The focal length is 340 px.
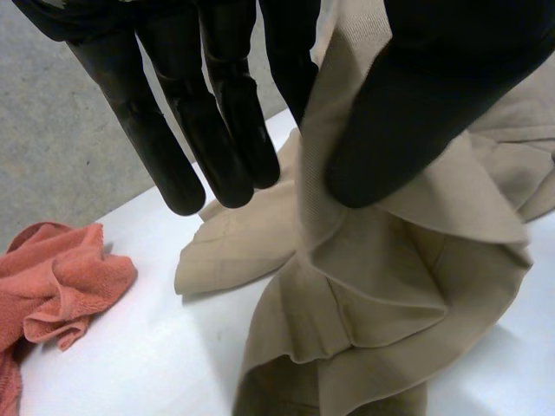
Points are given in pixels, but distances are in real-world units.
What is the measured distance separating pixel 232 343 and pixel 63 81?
1.913 ft

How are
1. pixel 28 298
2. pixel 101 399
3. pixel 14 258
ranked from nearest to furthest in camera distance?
pixel 101 399, pixel 28 298, pixel 14 258

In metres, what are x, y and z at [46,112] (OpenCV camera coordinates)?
(-0.400, -0.170, 0.581)

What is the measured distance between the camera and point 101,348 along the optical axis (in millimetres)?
277

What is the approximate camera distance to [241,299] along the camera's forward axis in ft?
0.836

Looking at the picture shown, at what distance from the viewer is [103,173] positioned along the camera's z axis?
0.645m

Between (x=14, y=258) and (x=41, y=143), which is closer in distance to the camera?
(x=14, y=258)

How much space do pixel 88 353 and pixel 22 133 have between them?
18.75 inches

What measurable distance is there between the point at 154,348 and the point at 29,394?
0.112 metres

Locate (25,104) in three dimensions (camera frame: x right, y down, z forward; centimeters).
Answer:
(-42.4, -17.9, 56.6)

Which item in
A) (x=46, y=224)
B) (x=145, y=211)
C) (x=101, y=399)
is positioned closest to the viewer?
(x=101, y=399)

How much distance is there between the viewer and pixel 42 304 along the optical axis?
0.315 m

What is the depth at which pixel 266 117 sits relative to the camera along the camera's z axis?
2.486ft

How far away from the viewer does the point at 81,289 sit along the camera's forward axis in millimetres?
311

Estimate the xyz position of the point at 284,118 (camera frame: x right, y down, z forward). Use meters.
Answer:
(0.012, -0.190, 0.696)

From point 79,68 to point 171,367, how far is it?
57.2cm

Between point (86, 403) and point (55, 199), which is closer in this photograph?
point (86, 403)

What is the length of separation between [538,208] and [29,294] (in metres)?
0.417

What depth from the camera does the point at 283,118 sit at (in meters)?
0.701

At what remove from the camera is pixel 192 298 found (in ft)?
0.931

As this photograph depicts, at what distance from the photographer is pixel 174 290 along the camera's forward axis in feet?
0.933

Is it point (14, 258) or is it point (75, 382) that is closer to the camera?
point (75, 382)

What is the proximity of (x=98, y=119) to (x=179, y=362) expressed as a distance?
0.542m
